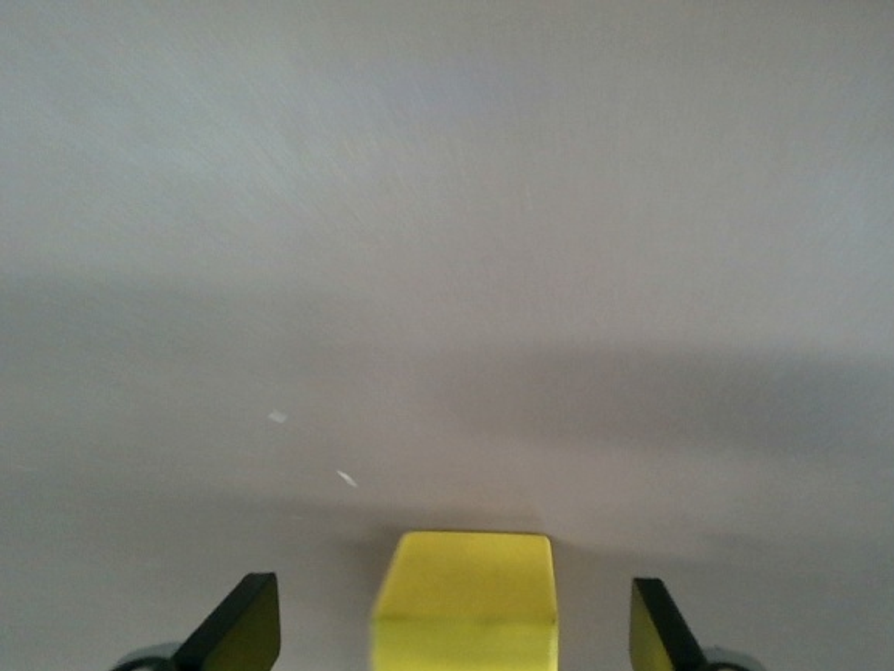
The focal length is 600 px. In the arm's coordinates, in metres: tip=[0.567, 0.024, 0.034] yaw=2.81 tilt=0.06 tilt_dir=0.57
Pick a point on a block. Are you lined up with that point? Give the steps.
Block: pixel (465, 636)
Spot straight below the gripper: (460, 592)
Error right in the picture ≈ 0.002 m
Error up in the picture ≈ -0.003 m
Picture right, in the arm's axes = (cos(yaw), sin(yaw)) = (cos(2.81), sin(2.81)) = (-0.946, 0.326)
Picture up, in the arm's axes = (-sin(yaw), cos(yaw)) = (-0.326, -0.946)
Move = error right × picture right + error up × picture up = 0.002 × (-0.946, 0.326) + (-0.003) × (-0.326, -0.946) = (-0.001, 0.003) m
Goal = tip + move = (0.567, 0.024) + (-0.001, 0.003) = (0.566, 0.027) m
Length of the move = √((-0.001)² + 0.003²) = 0.003 m
Lined up (within 0.02 m)? 0.003 < 0.02, so yes
